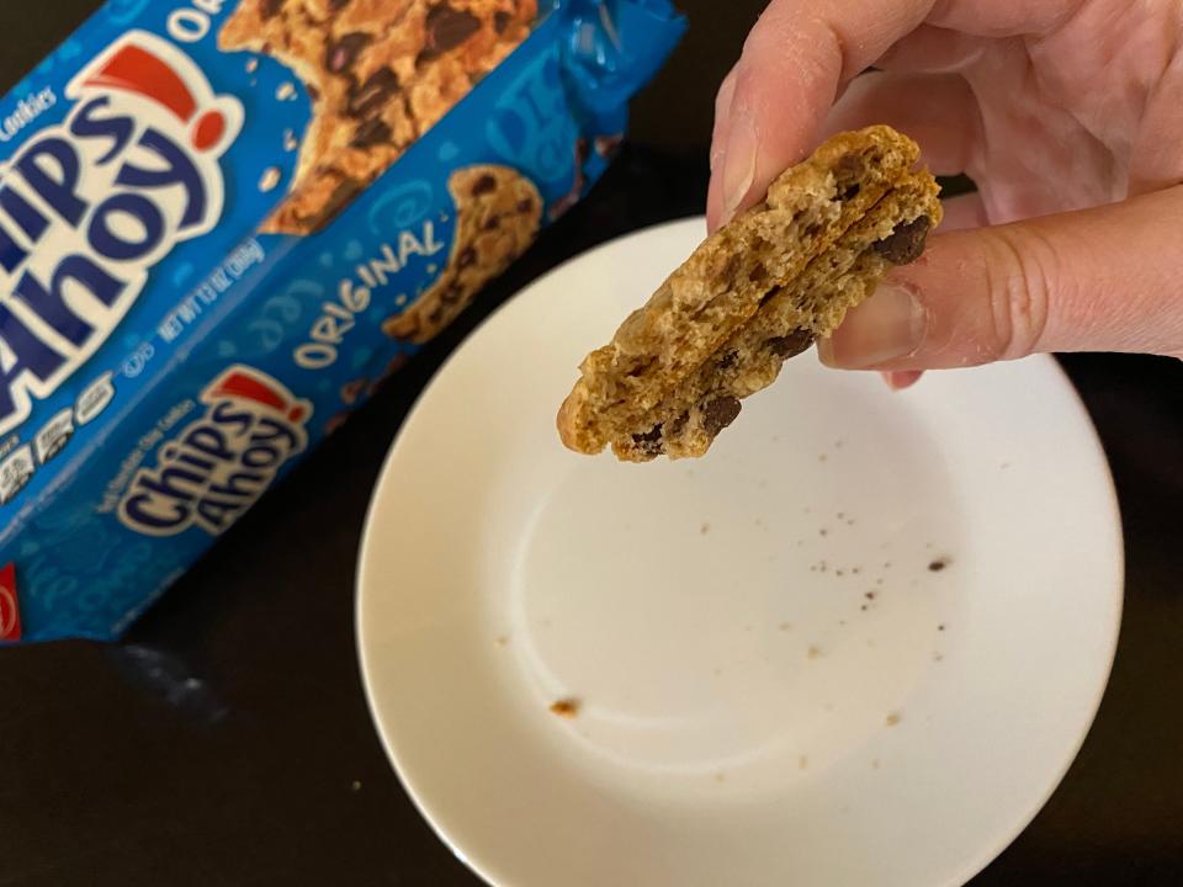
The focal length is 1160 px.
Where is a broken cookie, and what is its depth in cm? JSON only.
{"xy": [754, 299], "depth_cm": 14.3}
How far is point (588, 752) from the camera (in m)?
0.201
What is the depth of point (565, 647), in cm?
20.8
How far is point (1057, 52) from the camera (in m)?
0.198
